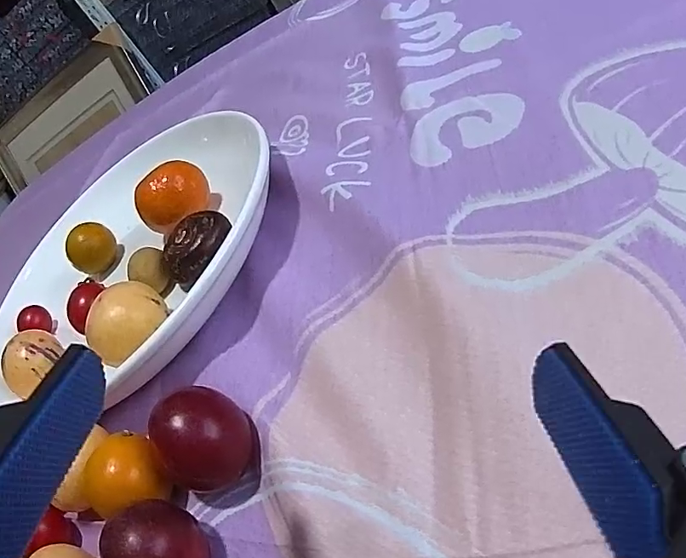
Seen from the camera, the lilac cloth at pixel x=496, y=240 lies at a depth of 8.0 inches.
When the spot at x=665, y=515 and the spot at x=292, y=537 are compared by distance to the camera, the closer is the spot at x=665, y=515.
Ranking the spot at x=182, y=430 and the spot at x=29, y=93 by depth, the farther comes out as the spot at x=29, y=93.
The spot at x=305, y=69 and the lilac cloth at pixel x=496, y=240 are 11.3 inches apart.
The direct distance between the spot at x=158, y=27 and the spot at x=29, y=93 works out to 21.8 inches.
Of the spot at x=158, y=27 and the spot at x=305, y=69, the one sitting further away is the spot at x=158, y=27.
